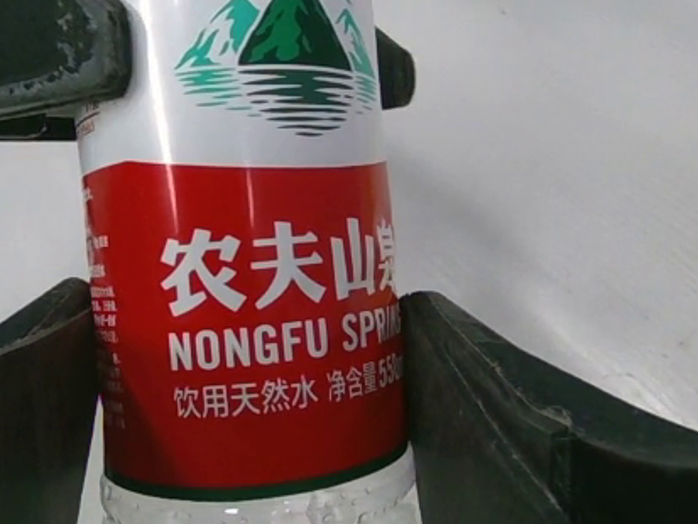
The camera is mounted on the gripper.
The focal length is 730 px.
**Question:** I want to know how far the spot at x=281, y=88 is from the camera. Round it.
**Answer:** 0.11m

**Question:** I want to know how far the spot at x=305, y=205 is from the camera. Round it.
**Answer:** 0.11m

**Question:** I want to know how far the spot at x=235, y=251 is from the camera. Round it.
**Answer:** 0.11m

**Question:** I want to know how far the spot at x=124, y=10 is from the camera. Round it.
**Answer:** 0.11m

